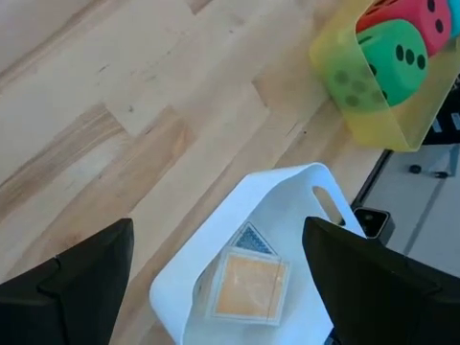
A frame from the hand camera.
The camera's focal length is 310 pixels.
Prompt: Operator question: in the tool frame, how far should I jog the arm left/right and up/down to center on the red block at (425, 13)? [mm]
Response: Shift 260 millimetres to the right and 110 millimetres up.

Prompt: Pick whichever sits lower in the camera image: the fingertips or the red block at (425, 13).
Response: In the camera image, the fingertips appear lower than the red block at (425, 13).

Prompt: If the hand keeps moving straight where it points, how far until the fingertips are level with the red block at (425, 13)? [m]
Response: Roughly 0.305 metres.

